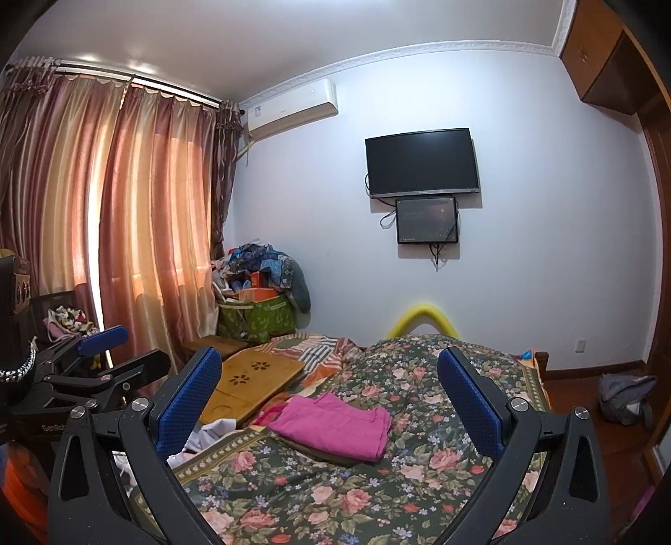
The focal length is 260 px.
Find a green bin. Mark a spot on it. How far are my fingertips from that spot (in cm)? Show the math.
Where the fingertips would meet: pixel (330, 349), depth ≈ 12.9 cm
Green bin: pixel (256, 318), depth ≈ 174.1 cm
Ahead = object depth - fingertip depth = 174.1 - 12.9 = 161.2 cm
Right of the fingertips ≈ -50.3 cm
Down from the fingertips ≈ 24.3 cm
Distance = sqrt(ahead^2 + right^2 + down^2) = sqrt(161.2^2 + (-50.3)^2 + 24.3^2) = 170.6 cm
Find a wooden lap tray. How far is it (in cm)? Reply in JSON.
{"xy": [251, 382], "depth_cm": 89.3}
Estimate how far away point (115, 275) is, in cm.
124.3
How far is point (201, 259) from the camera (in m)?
1.918
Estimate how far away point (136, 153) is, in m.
1.347
